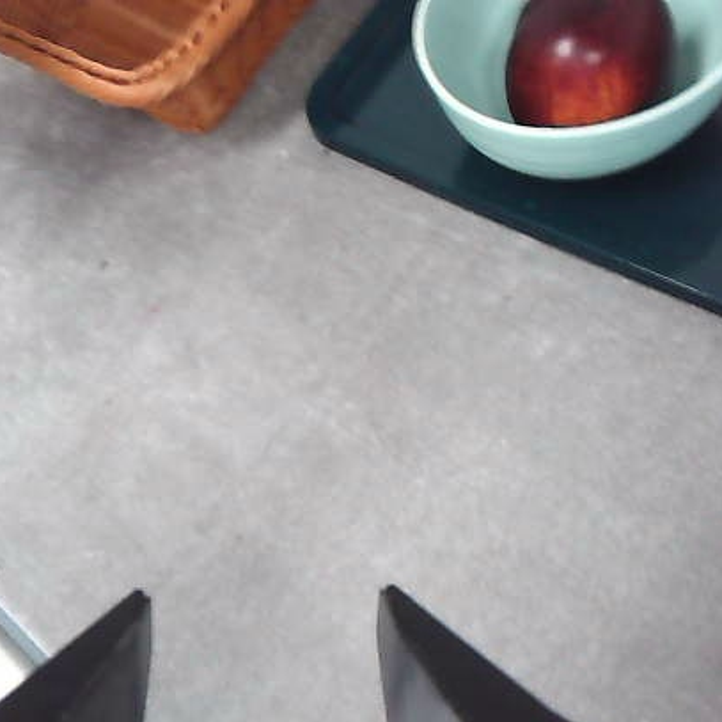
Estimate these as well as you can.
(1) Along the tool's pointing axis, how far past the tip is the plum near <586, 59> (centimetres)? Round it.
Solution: 20 cm
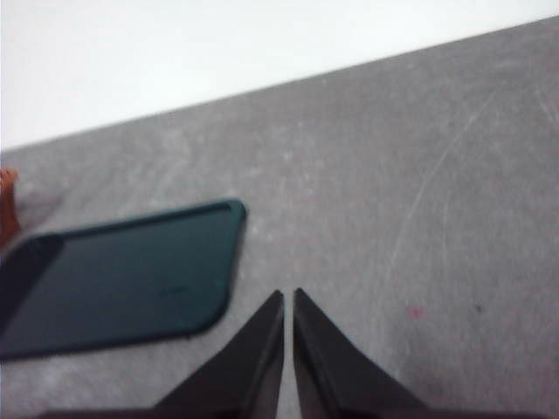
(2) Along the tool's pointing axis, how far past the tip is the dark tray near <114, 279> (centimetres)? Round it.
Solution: 20 cm
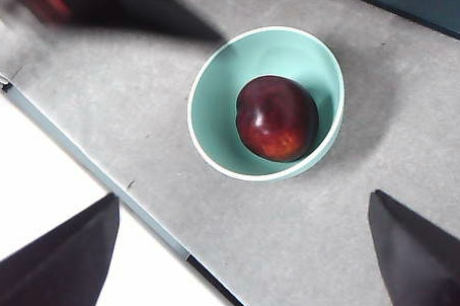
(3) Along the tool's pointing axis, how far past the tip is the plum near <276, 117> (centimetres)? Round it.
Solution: 19 cm
